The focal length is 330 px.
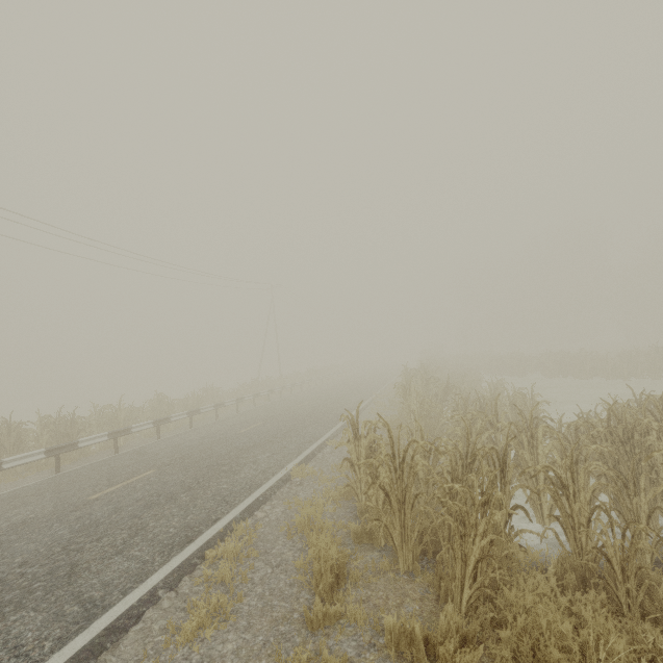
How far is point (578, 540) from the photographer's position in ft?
12.8

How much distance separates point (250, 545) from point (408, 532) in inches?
102

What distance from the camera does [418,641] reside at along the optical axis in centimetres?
307

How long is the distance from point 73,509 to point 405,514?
22.0 ft

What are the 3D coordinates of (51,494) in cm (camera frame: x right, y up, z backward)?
(-654, -384, -778)

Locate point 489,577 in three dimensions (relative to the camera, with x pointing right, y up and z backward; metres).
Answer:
(1.68, -2.62, -3.53)

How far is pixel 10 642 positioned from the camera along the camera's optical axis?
3.47 metres

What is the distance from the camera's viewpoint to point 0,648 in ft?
11.1

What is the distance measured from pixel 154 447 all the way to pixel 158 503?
6118 millimetres

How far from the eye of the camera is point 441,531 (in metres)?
4.59

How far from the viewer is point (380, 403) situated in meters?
17.6

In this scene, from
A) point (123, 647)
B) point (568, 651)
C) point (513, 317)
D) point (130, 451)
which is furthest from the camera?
point (513, 317)

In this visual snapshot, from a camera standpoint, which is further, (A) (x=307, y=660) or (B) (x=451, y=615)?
(B) (x=451, y=615)

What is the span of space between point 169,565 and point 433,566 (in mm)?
3639

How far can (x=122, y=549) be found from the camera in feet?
16.8

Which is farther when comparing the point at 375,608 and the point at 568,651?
the point at 375,608

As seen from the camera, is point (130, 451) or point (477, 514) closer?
point (477, 514)

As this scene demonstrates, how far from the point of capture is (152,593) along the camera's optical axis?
13.7ft

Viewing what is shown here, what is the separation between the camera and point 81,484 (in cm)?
834

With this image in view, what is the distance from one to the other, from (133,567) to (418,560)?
3955mm

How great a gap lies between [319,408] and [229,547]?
12.2 m

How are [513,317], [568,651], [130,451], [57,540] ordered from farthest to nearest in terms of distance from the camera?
[513,317] > [130,451] > [57,540] > [568,651]
